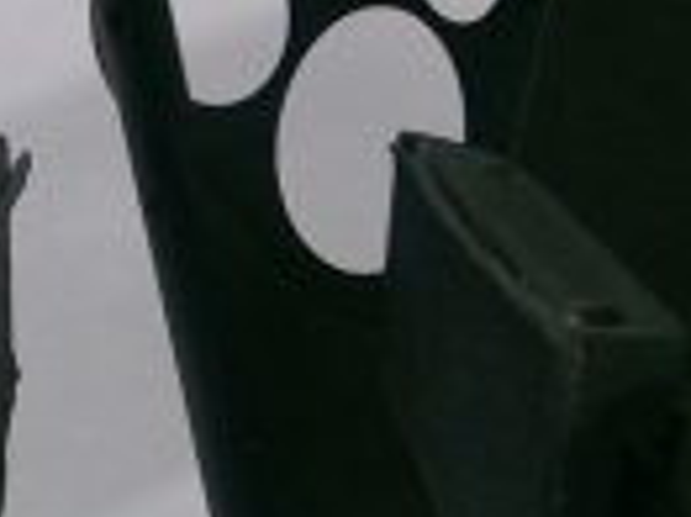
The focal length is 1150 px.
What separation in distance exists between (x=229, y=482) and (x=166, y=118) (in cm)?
3.6

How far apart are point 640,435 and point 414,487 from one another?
2.25 inches

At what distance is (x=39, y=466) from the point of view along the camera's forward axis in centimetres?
20.8

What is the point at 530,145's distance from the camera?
0.461 feet

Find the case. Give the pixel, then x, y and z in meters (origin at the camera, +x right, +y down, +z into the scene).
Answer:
[656,7], at (0.037, -0.031, 0.151)

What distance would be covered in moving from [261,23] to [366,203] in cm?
6.0

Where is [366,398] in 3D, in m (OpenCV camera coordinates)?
(0.001, 0.014, 0.125)

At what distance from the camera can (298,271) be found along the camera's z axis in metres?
0.118

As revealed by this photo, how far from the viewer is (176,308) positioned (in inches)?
4.33

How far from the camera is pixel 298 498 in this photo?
0.118 meters

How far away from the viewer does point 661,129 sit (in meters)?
0.155

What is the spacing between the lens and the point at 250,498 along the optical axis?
115 millimetres

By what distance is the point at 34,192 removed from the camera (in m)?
0.244

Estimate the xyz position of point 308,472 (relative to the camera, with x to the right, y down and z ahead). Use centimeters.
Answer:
(-0.4, 2.1, 11.9)
